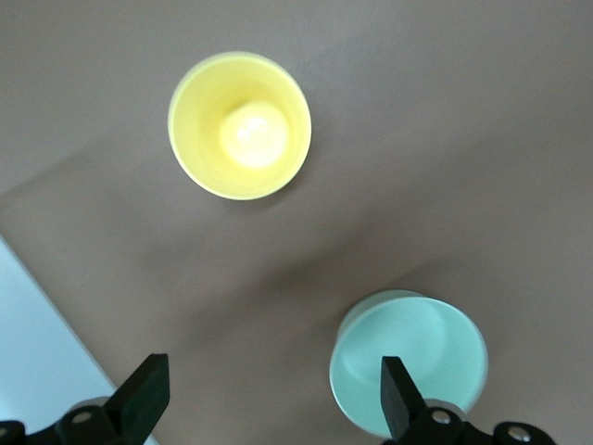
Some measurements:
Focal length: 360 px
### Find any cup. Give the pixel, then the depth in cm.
(238, 125), 26.0 centimeters

